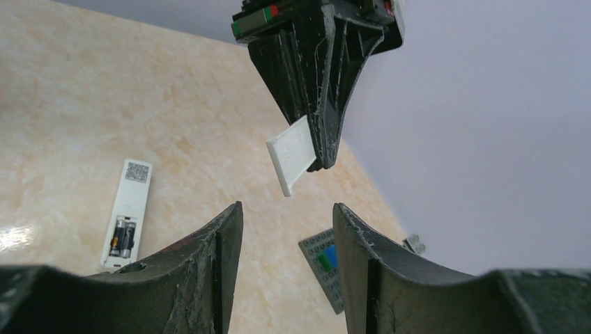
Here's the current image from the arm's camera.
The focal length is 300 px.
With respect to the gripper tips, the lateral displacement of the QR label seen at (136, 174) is 21 cm left.
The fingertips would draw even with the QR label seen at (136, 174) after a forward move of 17 cm.
